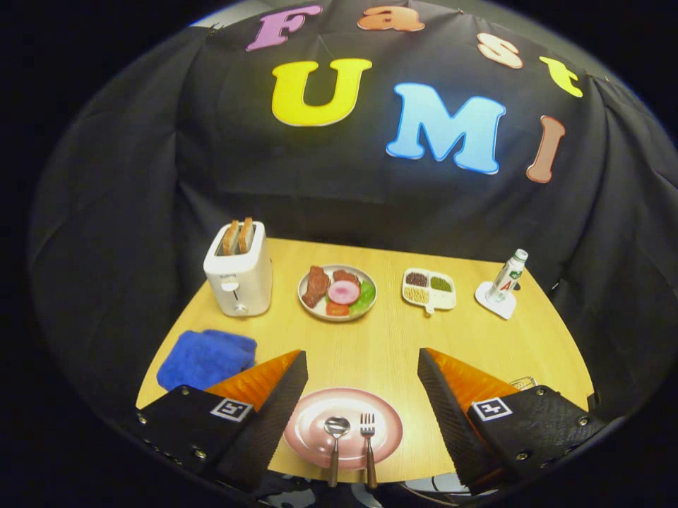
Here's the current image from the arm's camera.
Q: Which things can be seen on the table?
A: There is a toaster with bread, a plate of food, a divided dish, a bottle on a white stand, a blue cloth, and a pink plate with a spoon and fork.
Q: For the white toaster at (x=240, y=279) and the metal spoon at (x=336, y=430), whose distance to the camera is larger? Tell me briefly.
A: Probably the white toaster.
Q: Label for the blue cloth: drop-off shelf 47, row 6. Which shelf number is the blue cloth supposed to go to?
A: Shelf 47.
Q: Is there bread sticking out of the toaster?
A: Yes, slices of bread are sticking out of the top of the toaster.
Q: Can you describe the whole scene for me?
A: A wooden table is set with a toaster, a plate of food, a divided dish, a bottle on a white stand, a blue cloth, and a pink plate with a spoon and fork. Behind it hangs a black cloth with colorful letters spelling "Fast UMI". Two black and orange gripper fingers reach in from the bottom.
